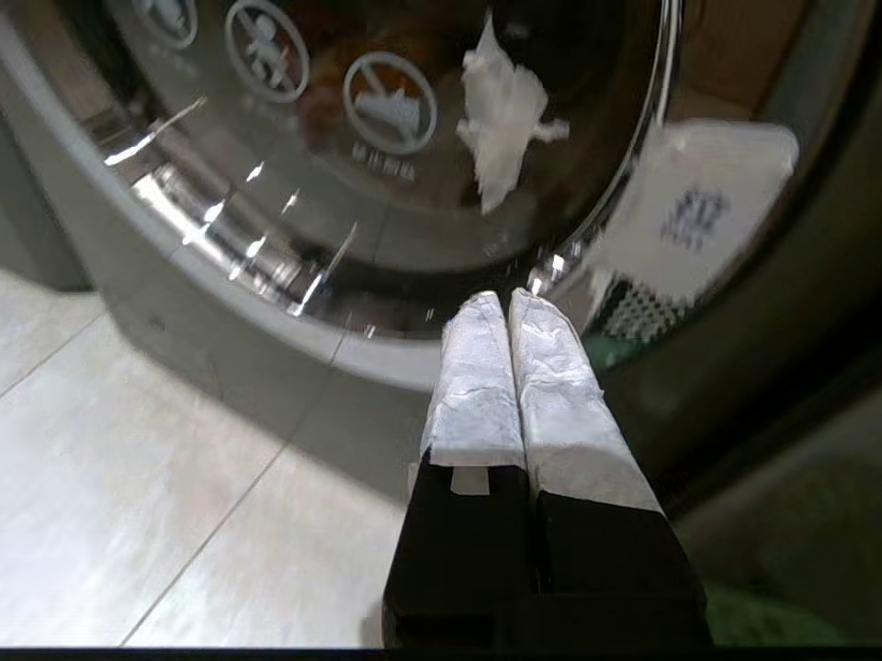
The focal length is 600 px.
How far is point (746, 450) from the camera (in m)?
0.395
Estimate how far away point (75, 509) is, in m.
0.705
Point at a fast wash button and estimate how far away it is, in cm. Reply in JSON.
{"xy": [391, 113], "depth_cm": 32.2}
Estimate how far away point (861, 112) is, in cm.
23.3
